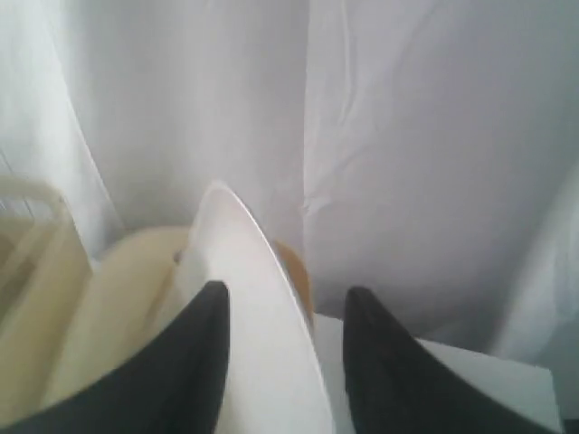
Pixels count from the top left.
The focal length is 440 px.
distance from camera to point x=458, y=338 - 20.2 in.
foreground pick, point x=35, y=179 vs point x=95, y=97 - Point x=95, y=97.
point x=200, y=321 depth from viewpoint - 3.5 in.
range to point x=359, y=169 - 17.3 in.
point x=63, y=244 depth estimate - 17.7 in.
range to point x=493, y=386 - 17.4 in.
